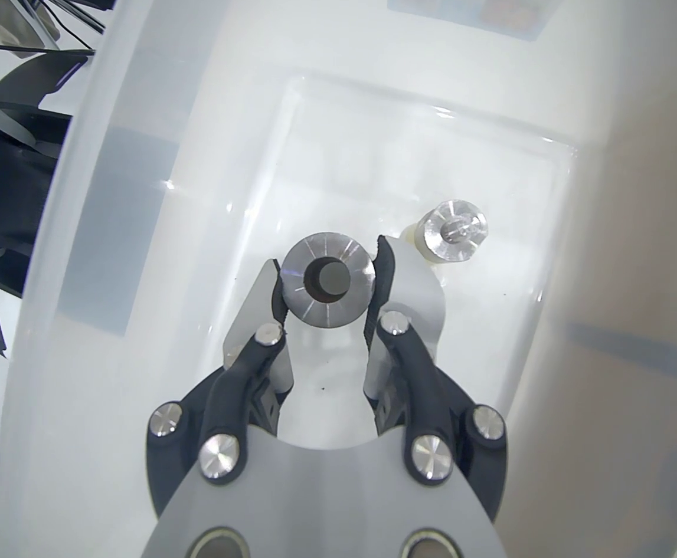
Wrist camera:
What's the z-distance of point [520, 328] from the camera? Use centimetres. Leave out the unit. 15.2
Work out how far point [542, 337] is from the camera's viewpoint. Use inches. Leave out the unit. 5.8
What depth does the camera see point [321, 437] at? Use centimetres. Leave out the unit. 16.6
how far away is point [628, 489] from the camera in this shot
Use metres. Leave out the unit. 0.110
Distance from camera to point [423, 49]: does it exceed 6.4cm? yep
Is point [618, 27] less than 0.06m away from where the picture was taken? nope
